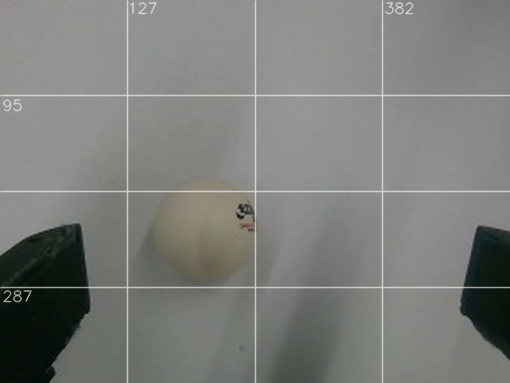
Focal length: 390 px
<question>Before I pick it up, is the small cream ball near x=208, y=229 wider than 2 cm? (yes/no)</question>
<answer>Yes.</answer>
